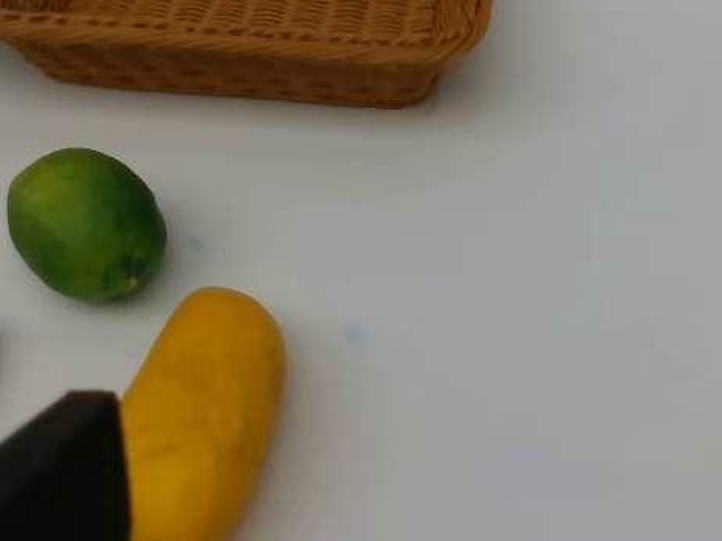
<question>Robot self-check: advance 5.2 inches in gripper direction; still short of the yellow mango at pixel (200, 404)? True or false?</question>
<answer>true</answer>
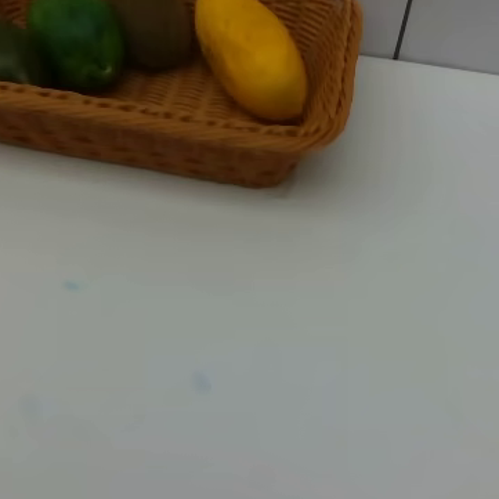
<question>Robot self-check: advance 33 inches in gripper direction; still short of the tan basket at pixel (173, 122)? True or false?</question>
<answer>false</answer>
